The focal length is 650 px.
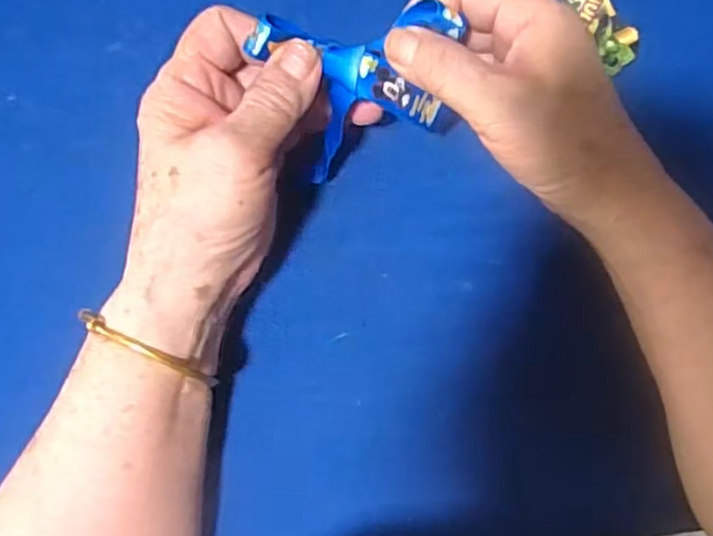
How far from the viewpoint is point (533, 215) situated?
1.122 ft

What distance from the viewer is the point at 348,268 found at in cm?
35.4

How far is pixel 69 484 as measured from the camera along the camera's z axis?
28.6 centimetres

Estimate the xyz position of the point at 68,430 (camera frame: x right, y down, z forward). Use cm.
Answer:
(-11.8, 6.9, 29.1)

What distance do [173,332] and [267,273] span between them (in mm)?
75

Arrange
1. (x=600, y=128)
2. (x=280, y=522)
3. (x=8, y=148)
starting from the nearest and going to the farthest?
(x=600, y=128), (x=280, y=522), (x=8, y=148)

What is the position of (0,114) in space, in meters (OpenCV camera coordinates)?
(-0.185, -0.081, 0.383)

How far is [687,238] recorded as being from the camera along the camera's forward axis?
0.855ft

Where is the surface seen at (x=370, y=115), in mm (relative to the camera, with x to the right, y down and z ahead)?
(9, -75, 328)

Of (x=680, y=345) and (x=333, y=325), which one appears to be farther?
(x=333, y=325)

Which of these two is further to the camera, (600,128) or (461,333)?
(461,333)

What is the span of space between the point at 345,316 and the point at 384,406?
0.171 ft

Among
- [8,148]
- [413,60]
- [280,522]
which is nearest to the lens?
[413,60]

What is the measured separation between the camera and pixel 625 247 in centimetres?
27.5

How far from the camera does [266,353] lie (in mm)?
350

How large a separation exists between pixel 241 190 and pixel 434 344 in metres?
0.14

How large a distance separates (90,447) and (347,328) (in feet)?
0.42

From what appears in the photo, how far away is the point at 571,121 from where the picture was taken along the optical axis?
0.826 feet

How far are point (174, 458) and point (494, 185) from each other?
0.21 m

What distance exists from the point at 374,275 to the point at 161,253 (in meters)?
0.11

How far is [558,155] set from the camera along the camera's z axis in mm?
257

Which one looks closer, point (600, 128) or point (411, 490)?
point (600, 128)

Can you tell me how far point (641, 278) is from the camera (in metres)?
0.28
